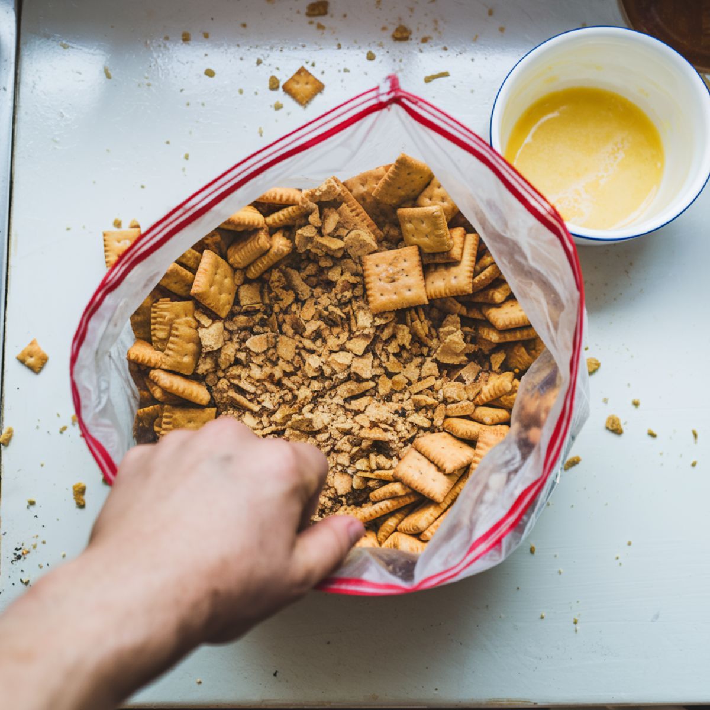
please estimate depth for the zip-top plastic bag
I need it in cm. -> 45.8
Would you say the melted butter in bowl lies more than 20 cm from where the camera is? True or false? -> True.
is the small square cracker piece at (394, 279) further away than 30 cm from cam
True or false? -> True.
Are the camera and the surface at (152, 406) separated by more than 100 cm? True or false? -> False.
Tell me how far into the scene the surface at (5, 215) sits, measured from the camera. I need it in cm. -> 51.3
Need depth of the surface at (253, 289) from the camera. I need it in cm. -> 49.4
The surface at (99, 162) — depth? I need it in cm. -> 51.2
